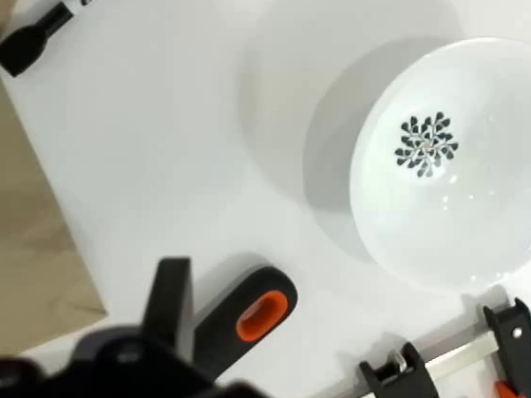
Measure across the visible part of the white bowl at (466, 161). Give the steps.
Actual span ≈ 14.7 cm
Edge pixels: (466, 41), (466, 288)
Span in pixels = 288 − 41 = 247 px
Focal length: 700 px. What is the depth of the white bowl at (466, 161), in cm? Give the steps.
Distance = focal length × actual span ÷ span in pixels = 700 × 14.7 ÷ 247 = 41.7 cm
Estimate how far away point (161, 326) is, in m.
0.13
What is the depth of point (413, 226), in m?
0.45
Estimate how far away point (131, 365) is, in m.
0.11
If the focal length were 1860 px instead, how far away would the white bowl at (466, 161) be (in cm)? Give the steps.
Distance = focal length × actual span ÷ span in pixels = 1860 × 14.7 ÷ 247 = 110.7 cm
